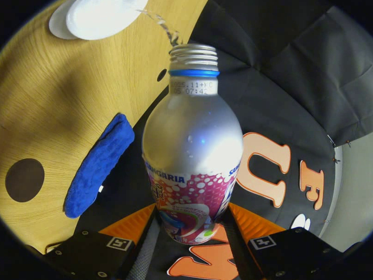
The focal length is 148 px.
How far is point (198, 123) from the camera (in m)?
0.072
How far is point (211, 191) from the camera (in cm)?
8.4
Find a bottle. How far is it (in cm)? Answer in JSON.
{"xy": [192, 143], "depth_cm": 7.1}
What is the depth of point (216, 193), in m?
0.087
